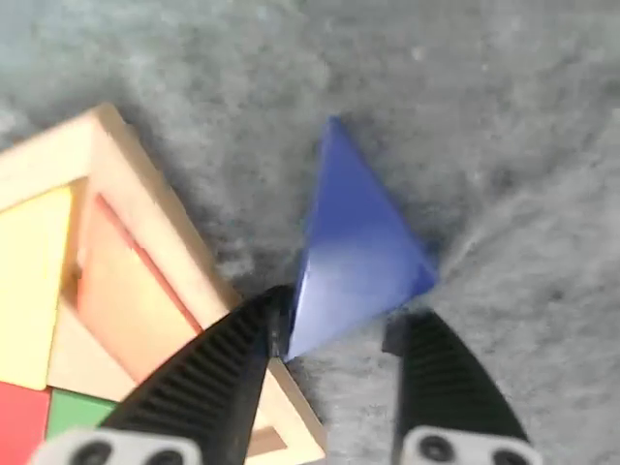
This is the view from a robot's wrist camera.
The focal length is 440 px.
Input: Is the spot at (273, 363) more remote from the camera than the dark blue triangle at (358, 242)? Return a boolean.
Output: true
